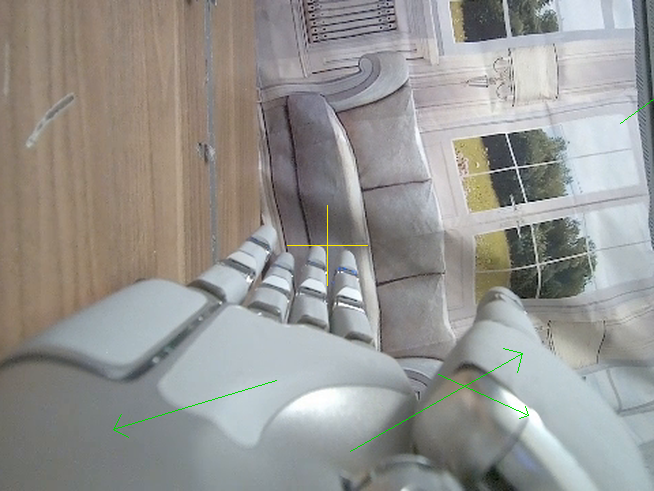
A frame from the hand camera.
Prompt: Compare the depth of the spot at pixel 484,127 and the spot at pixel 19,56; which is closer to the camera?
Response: the spot at pixel 19,56

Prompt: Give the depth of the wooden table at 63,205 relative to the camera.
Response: 0.161 m

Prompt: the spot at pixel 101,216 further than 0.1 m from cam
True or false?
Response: true

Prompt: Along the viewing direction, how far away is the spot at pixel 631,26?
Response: 0.625 m

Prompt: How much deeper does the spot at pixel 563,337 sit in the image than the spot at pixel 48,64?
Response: 0.464 m

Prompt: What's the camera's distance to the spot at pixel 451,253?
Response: 0.598 m

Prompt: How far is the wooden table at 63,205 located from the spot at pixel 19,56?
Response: 0.056 m

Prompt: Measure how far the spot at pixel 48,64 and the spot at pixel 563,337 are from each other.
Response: 0.853 m

